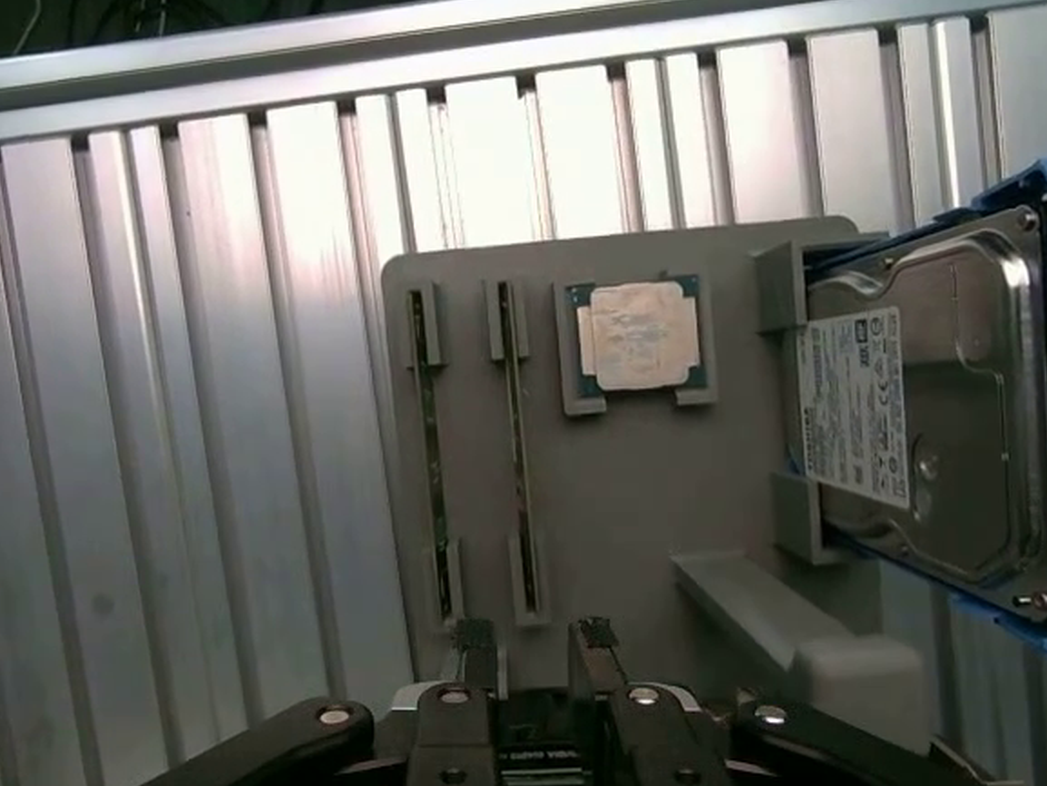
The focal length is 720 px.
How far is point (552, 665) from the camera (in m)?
0.311
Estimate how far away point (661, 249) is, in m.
0.306
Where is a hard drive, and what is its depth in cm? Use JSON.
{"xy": [926, 338], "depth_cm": 20.0}
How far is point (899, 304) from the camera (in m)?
0.212
